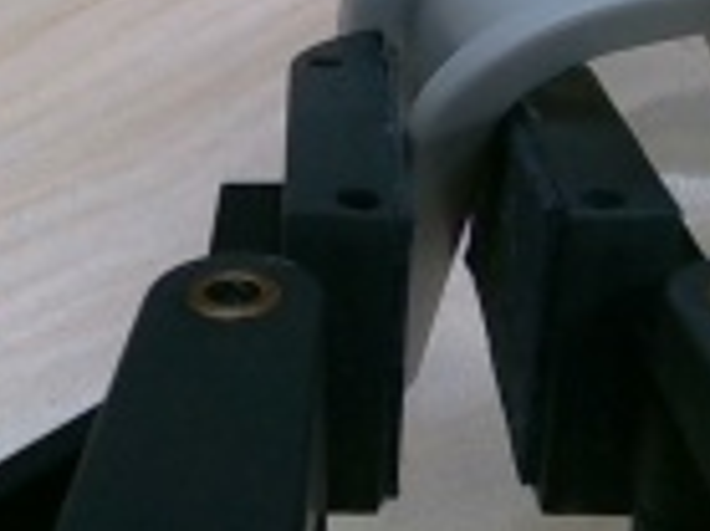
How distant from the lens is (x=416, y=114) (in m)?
0.10

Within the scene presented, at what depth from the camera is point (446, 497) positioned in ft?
0.50

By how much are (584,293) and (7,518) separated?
0.04 meters

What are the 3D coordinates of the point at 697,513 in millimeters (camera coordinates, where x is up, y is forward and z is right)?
(-17, 78, 23)

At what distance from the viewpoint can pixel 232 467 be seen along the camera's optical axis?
0.205 feet

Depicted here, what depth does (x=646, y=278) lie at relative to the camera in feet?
0.27

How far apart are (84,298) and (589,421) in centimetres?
9.8

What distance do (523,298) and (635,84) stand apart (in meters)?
0.10

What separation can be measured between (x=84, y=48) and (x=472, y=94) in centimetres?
10.7

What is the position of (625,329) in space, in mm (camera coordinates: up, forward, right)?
(-5, 84, 20)

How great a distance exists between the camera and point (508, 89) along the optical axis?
9.8 cm

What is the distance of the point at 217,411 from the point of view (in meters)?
0.07

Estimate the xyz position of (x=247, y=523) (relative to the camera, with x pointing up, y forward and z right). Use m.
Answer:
(-0.013, 0.059, -0.005)

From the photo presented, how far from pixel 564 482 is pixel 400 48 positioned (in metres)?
0.05

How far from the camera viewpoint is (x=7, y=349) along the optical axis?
162mm

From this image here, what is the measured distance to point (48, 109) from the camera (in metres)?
0.18

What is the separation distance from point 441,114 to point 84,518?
0.177 ft

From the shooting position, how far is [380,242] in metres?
0.08
